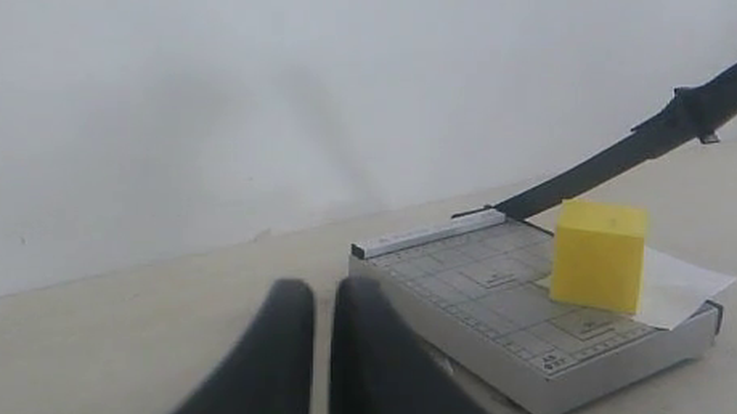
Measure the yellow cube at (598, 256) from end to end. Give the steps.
Physical size ~ 7.6 cm
Endpoints: (593, 305), (604, 205)
Size in pixels = sqrt((604 - 593)**2 + (305 - 205)**2) = 101 px
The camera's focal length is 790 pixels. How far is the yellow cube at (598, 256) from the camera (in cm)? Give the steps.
Distance = focal length * physical size / size in pixels = 790 * 7.6 / 101 = 59.4 cm
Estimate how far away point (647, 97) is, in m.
1.014
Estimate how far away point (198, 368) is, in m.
0.575
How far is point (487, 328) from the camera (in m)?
0.548
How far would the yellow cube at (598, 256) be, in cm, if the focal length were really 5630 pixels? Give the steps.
Distance = focal length * physical size / size in pixels = 5630 * 7.6 / 101 = 423.6 cm
